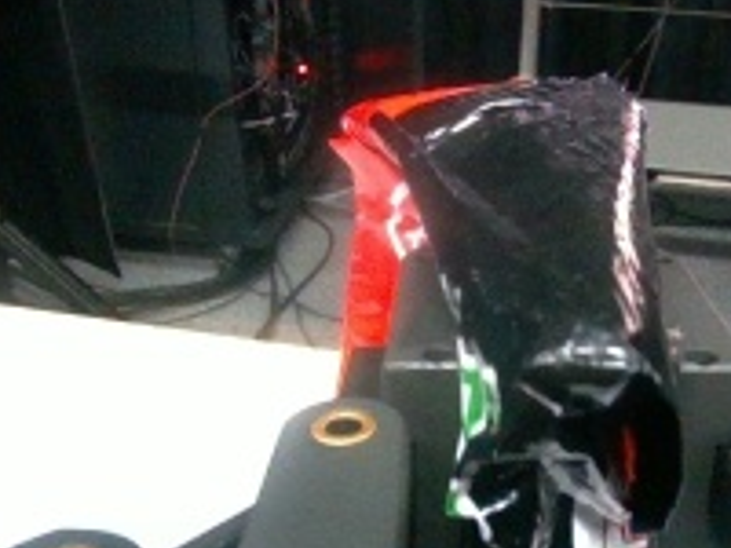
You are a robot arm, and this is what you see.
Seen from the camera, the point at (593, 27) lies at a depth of 1.82 meters.
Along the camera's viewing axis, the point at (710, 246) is 1.89 meters out.
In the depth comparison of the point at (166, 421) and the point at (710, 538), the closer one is the point at (710, 538).
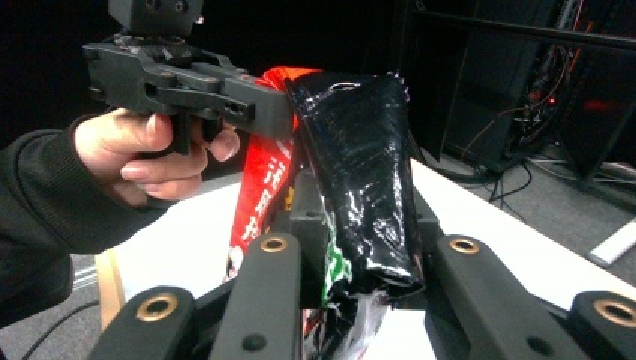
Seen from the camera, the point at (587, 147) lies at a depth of 1.69 meters.
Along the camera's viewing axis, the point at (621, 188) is 1.65 meters out.
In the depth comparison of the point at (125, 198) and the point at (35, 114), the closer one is the point at (125, 198).
